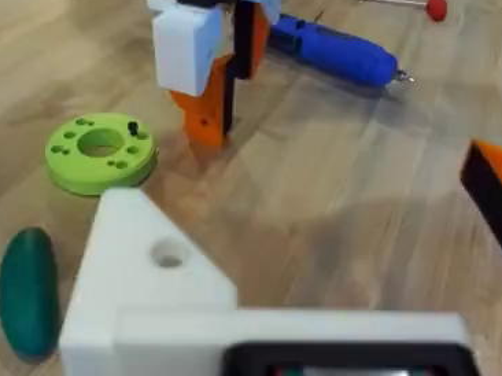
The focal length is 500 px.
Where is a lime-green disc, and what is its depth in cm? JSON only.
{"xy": [102, 144], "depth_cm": 43.3}
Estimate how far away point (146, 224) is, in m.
0.142
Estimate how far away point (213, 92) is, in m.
0.417
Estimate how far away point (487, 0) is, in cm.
76.5
